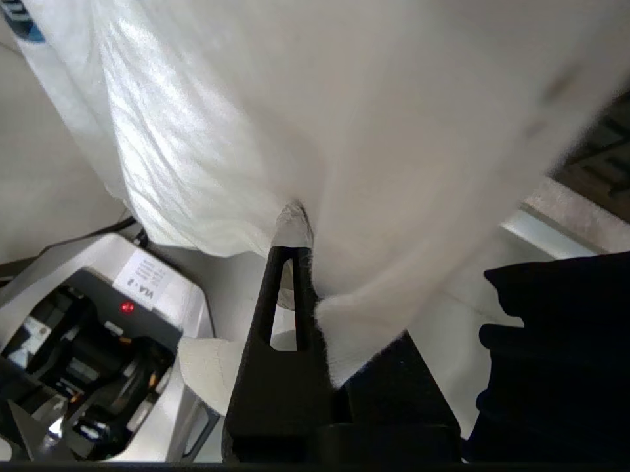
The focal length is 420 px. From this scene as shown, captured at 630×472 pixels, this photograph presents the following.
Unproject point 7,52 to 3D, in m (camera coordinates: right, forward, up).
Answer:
(-0.850, 1.089, 0.510)

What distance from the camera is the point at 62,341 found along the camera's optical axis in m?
0.844

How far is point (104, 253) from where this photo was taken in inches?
34.11

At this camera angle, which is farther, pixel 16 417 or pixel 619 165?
pixel 619 165

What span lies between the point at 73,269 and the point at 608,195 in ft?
3.828

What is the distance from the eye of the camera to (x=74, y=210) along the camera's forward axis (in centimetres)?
109.2

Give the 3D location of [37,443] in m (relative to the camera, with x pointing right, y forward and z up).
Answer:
(-0.208, 0.296, -0.155)

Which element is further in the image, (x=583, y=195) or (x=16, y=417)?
(x=583, y=195)

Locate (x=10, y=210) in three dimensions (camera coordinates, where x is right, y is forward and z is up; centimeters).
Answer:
(-81.6, 105.9, 7.0)

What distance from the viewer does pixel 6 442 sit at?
0.895 ft

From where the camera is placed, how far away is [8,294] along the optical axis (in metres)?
0.812

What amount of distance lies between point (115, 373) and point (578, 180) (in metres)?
1.086

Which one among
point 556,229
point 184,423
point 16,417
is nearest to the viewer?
point 16,417

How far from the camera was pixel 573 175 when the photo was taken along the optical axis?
3.190 feet

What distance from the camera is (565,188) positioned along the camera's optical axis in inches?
38.80

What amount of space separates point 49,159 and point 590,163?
4.336 ft

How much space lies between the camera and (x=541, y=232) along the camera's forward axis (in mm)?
1084

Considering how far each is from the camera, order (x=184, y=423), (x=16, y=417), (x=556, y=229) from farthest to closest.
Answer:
(x=556, y=229) → (x=184, y=423) → (x=16, y=417)

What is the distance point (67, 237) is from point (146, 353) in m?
0.433

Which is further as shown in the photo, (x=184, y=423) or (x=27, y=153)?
(x=27, y=153)

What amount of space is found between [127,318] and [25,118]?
671 mm

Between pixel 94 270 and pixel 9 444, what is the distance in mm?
633

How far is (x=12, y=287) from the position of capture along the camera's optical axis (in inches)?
32.29
